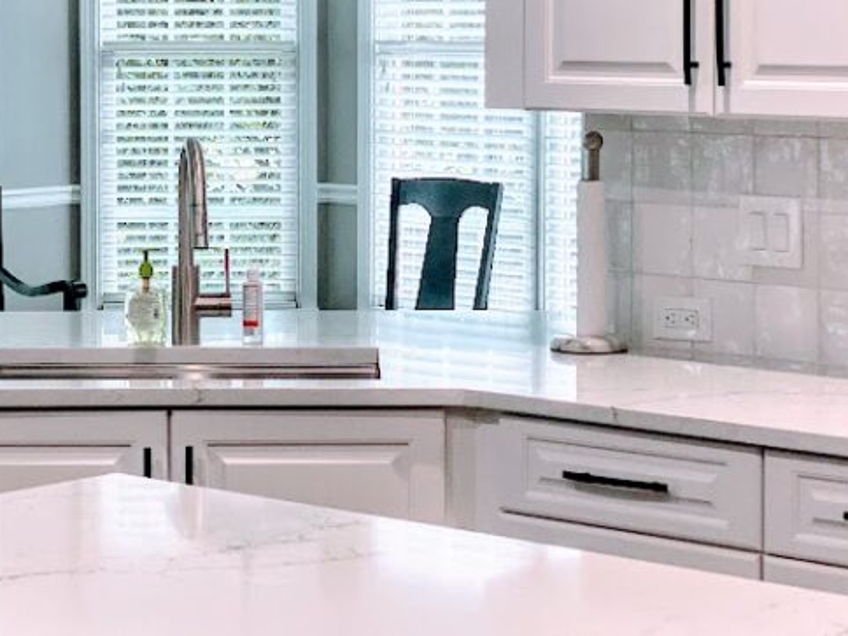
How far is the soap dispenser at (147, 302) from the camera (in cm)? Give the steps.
Edges: (145, 250), (145, 343)
True span ≈ 16.9 cm
Span in the image = 343 - 250 = 93 px
Focal length ≈ 2150 px
Depth = focal length * true span / span in the image = 2150 * 16.9 / 93 = 390.7 cm
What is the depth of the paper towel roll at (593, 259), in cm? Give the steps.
Edges: (595, 181), (595, 338)
True span ≈ 28.1 cm
Span in the image = 338 - 181 = 157 px
Depth = focal length * true span / span in the image = 2150 * 28.1 / 157 = 384.8 cm
